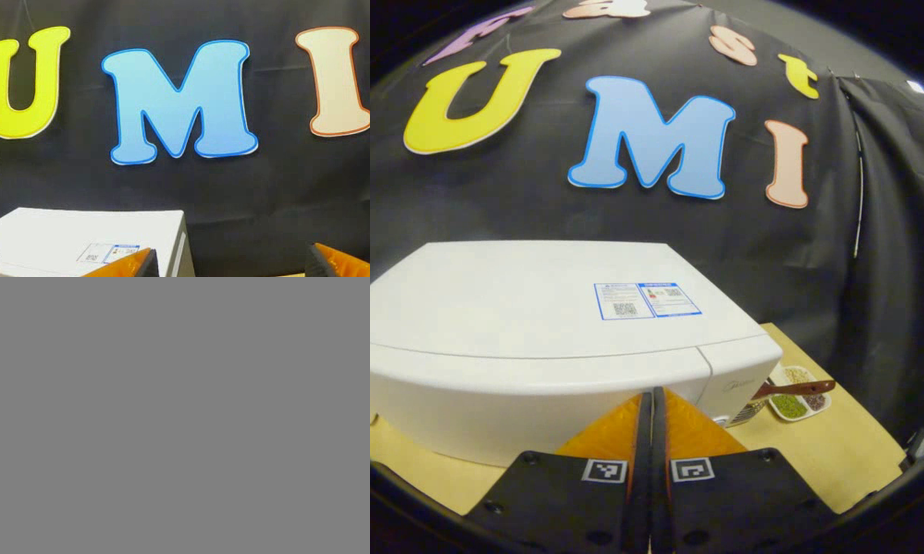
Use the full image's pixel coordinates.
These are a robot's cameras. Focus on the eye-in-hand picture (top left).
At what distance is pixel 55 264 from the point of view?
386mm

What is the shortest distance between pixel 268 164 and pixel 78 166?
465 mm

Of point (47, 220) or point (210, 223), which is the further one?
point (210, 223)

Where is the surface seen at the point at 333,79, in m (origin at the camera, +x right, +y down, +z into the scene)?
(0.355, -0.163, 0.638)

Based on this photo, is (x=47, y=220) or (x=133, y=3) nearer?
(x=47, y=220)

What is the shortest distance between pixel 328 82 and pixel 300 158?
0.720 feet

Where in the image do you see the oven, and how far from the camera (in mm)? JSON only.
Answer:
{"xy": [94, 251], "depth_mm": 433}

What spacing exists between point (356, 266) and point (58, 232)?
529 mm

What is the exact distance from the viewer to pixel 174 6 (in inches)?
26.19

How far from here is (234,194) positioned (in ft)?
2.244

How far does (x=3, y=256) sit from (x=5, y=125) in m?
0.444

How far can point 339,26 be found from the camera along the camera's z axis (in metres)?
0.629

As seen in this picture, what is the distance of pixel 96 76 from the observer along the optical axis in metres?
0.691

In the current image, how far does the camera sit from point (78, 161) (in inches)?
27.99

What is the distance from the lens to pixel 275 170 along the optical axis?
67.2cm

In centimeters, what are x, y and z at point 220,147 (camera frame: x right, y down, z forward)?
(8.2, 2.6, 68.3)

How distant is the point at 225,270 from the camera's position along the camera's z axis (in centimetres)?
68.1
